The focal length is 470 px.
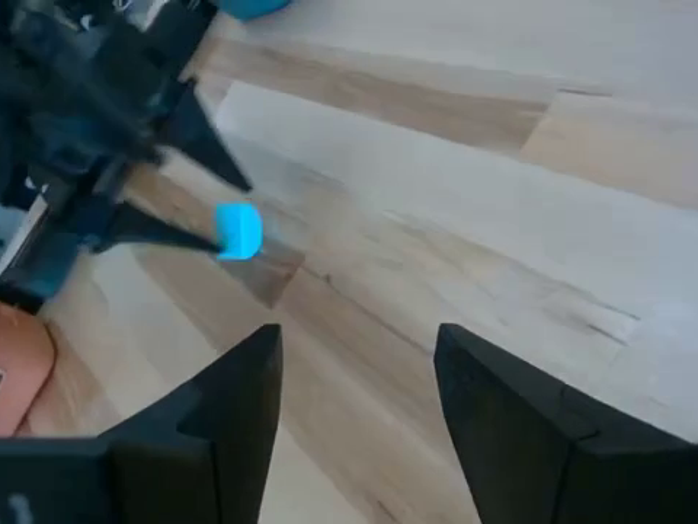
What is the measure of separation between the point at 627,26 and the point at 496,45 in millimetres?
61

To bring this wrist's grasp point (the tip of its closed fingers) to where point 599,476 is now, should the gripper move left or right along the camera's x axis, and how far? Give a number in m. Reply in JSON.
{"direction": "right", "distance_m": 0.026}

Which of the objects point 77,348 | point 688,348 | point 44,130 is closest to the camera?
point 688,348

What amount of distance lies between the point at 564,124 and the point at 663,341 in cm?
10.4

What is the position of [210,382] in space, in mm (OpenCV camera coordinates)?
(-22, 19, 73)

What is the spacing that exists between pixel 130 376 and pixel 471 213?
268 millimetres

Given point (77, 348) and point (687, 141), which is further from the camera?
point (77, 348)

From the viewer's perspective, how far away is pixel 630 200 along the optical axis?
0.195 m

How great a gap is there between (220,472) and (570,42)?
0.253m

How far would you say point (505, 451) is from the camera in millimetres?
76

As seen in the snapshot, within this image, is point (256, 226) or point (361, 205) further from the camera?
point (256, 226)

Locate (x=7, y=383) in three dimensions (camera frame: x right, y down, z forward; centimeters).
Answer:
(-29.1, 10.4, 37.9)

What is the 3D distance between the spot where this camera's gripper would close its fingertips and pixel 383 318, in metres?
0.130

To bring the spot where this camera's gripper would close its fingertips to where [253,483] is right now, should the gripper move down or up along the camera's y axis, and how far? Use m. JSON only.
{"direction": "down", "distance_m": 0.018}

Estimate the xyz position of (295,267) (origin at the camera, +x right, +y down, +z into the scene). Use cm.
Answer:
(-3.3, 0.3, 28.4)

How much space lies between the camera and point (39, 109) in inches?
8.55

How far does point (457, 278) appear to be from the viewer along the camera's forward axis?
0.224 meters

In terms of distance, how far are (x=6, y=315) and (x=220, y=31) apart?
1.086 feet

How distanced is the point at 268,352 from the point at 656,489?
59 millimetres

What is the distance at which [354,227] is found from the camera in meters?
0.270

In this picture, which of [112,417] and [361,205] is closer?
[361,205]

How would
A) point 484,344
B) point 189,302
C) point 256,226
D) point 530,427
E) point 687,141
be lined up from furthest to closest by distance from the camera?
point 189,302 > point 256,226 > point 687,141 > point 484,344 > point 530,427

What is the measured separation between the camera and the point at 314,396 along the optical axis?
0.244 m

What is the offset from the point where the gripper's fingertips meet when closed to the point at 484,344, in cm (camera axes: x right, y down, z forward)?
(2.4, -0.3, -1.3)

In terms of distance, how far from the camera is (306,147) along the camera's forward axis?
318 mm

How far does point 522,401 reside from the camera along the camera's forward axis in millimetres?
72

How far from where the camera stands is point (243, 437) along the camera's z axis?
7.0cm
